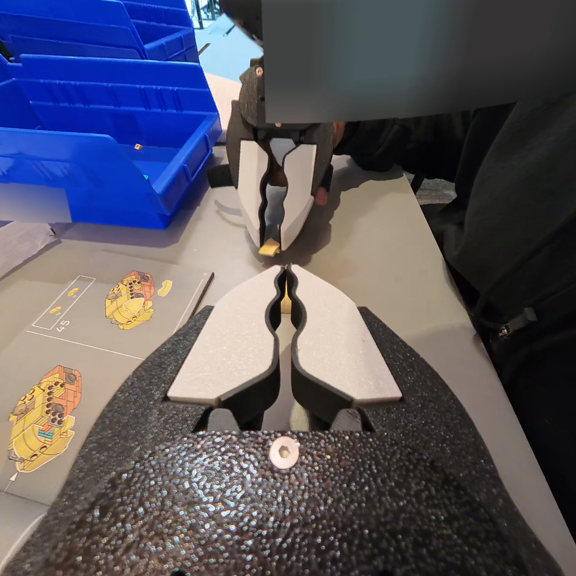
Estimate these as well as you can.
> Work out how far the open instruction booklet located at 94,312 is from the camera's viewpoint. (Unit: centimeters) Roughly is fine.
21
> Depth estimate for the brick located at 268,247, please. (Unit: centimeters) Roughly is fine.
23
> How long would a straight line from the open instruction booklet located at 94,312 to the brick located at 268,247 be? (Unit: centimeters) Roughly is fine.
16
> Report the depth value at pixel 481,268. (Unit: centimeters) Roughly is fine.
20
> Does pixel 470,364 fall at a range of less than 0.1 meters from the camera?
No
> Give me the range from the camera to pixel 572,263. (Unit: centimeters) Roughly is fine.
14
